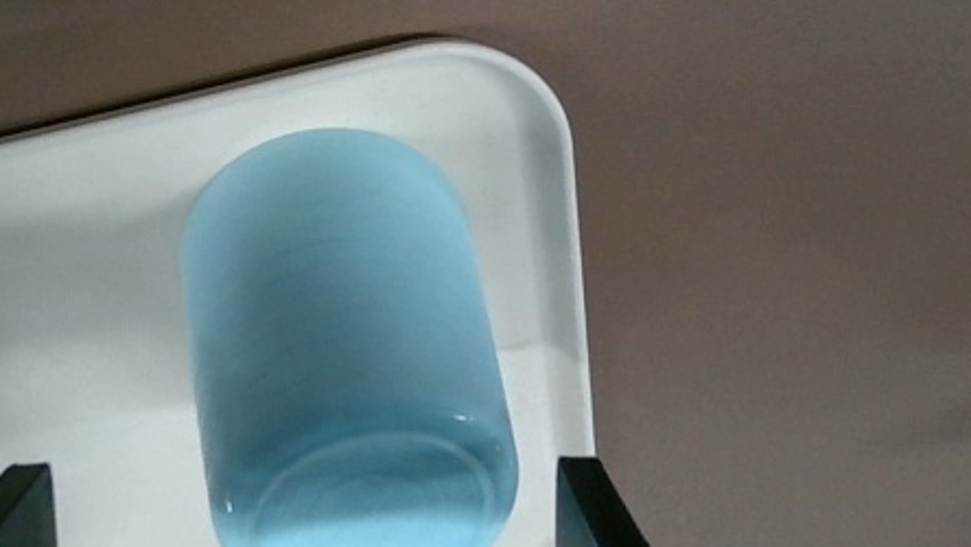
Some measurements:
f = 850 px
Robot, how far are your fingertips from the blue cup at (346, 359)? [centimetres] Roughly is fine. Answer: 3 centimetres
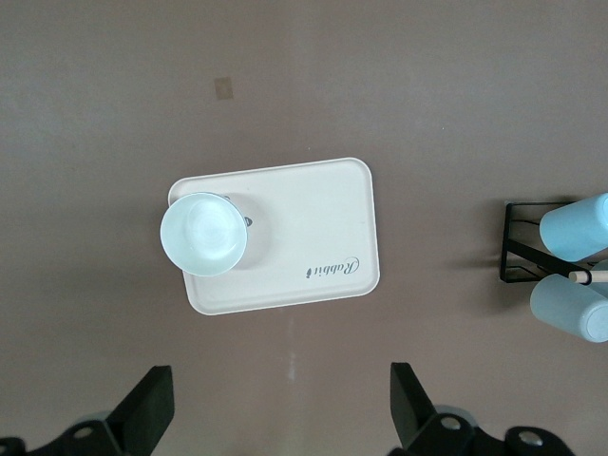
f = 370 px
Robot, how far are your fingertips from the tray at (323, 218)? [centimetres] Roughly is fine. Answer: 42 centimetres
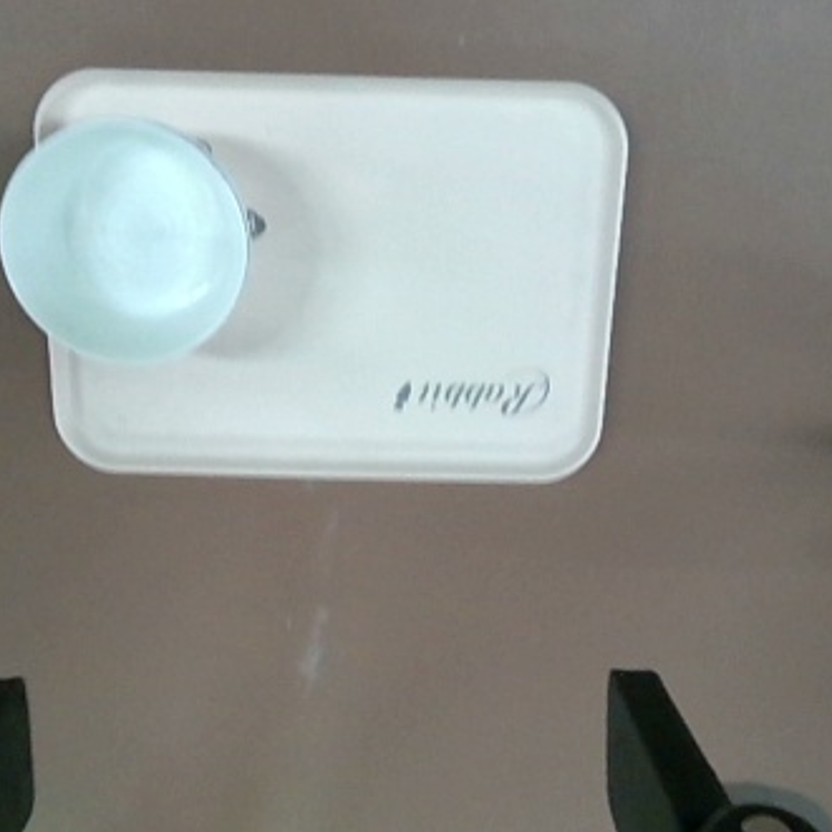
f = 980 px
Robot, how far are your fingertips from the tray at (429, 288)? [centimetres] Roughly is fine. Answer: 38 centimetres
